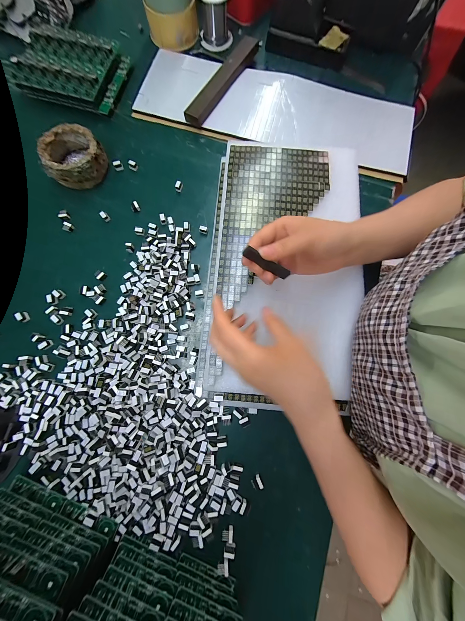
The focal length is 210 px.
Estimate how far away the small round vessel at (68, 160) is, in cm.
33.4
